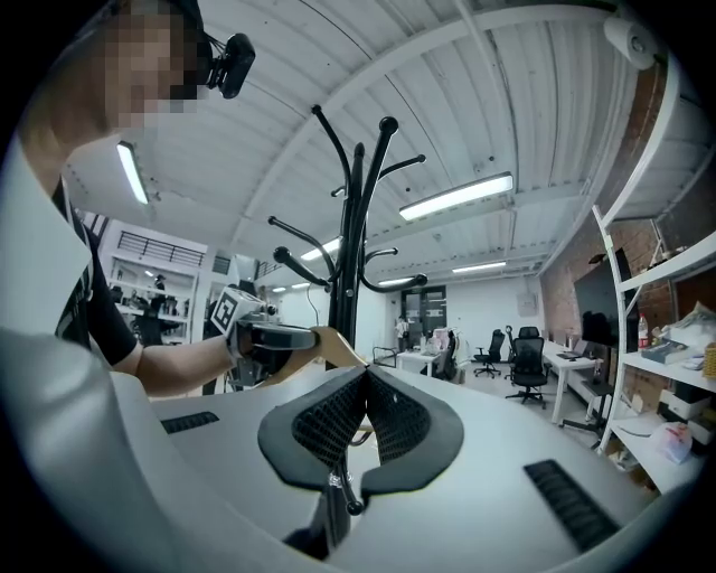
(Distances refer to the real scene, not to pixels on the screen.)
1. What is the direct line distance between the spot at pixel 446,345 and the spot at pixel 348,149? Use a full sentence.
The Euclidean distance from the spot at pixel 446,345 to the spot at pixel 348,149 measures 3455 mm.
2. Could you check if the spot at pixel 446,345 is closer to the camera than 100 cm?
no
